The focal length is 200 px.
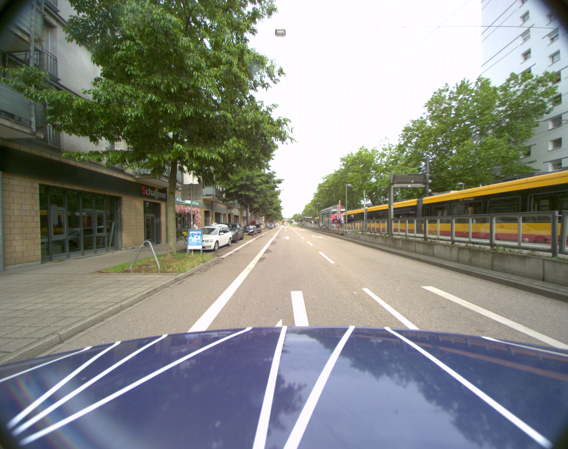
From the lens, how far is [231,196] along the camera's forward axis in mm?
24141

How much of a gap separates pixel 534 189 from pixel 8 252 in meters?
20.5

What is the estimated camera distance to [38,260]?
7207mm

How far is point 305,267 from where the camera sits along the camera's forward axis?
25.0ft

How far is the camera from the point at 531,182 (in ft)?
29.8

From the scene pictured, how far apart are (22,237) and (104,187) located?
3.71 m

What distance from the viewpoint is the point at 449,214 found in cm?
1637

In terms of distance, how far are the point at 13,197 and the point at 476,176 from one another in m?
39.9

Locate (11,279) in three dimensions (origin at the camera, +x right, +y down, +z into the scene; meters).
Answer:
(-8.05, 1.56, 5.87)

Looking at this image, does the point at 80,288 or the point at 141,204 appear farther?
the point at 141,204

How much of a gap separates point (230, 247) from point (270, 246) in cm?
297

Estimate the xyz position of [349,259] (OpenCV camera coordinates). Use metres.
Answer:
(2.80, 1.44, 8.68)

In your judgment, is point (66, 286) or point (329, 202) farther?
point (329, 202)

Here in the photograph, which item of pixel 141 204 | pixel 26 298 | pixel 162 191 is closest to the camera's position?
pixel 26 298

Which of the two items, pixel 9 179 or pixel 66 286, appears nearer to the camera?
pixel 66 286

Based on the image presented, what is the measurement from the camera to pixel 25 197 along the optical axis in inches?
271

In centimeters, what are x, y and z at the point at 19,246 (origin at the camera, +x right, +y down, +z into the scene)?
(-896, 68, 674)

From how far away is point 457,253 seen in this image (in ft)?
19.9

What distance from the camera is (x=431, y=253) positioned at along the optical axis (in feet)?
23.4

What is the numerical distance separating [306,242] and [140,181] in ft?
39.5

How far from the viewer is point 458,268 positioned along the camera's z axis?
6019 millimetres

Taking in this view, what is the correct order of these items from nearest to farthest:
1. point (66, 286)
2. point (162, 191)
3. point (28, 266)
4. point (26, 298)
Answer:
1. point (26, 298)
2. point (66, 286)
3. point (28, 266)
4. point (162, 191)

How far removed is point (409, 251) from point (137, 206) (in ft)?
48.8
